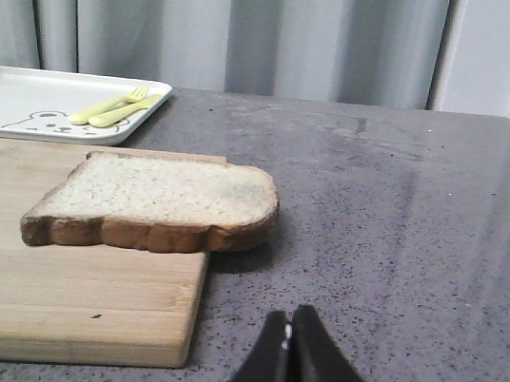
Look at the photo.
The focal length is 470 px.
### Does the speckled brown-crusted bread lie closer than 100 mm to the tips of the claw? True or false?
false

